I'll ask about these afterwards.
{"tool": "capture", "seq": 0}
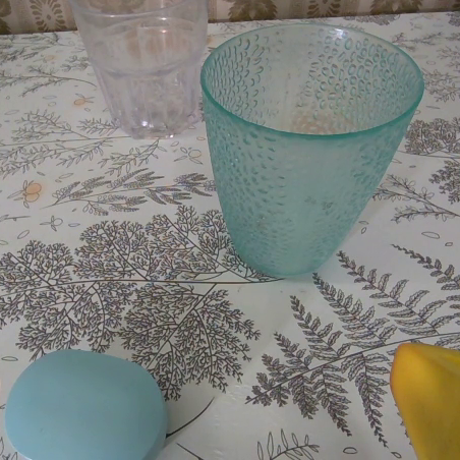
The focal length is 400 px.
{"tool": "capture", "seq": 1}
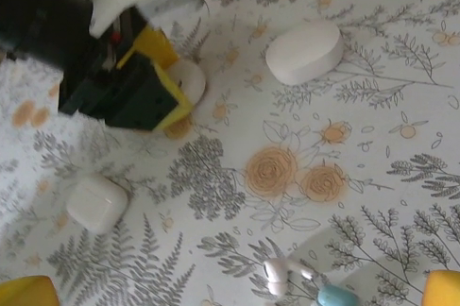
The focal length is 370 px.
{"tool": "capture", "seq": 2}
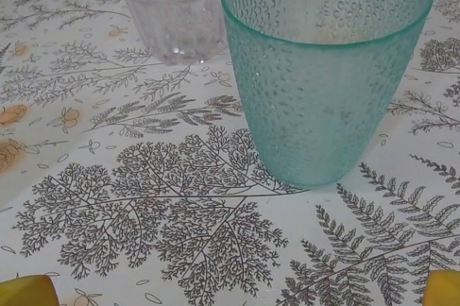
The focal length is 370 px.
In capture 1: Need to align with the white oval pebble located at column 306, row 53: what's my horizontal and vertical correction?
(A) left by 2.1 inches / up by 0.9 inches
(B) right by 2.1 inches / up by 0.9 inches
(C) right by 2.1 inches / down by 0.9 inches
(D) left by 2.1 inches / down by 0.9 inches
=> (B)
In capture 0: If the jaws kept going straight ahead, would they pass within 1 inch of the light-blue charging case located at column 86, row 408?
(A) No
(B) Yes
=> (A)
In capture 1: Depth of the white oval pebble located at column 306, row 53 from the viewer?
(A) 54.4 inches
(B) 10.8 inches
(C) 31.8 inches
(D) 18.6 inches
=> (B)
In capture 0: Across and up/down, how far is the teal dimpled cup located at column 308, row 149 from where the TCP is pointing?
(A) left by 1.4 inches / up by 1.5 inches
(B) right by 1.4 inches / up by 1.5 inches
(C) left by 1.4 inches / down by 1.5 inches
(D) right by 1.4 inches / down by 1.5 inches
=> (B)
